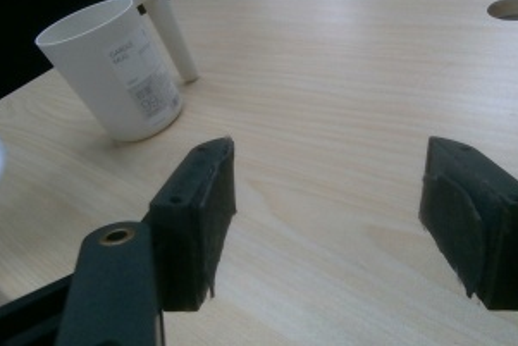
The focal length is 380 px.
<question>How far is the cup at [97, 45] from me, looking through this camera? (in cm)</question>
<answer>25.6</answer>
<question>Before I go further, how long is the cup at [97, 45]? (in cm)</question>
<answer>11.5</answer>
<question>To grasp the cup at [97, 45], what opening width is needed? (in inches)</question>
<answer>2.6</answer>
